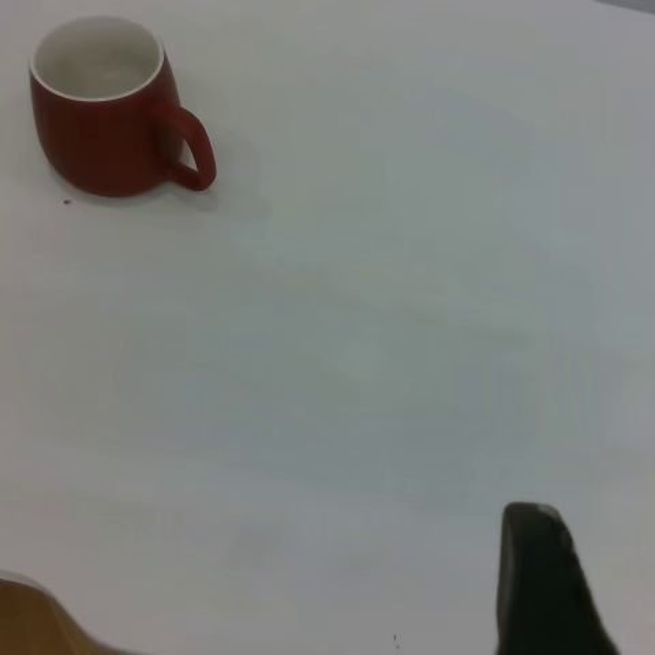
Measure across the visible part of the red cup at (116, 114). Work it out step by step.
Physical size ≈ 9.8 cm
Opposite edges: (45, 150), (175, 85)
Apparent size = √((175 − 45)² + (150 − 85)²) = 145 px
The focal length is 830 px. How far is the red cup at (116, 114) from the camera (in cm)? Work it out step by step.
Distance from the camera = focal length × physical size / apparent size = 830 × 9.8 / 145 = 56.1 cm
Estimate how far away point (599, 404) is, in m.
0.533
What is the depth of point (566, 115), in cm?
66.3
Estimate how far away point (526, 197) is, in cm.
61.6
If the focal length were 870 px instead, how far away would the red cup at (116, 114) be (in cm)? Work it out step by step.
Distance from the camera = focal length × physical size / apparent size = 870 × 9.8 / 145 = 58.8 cm
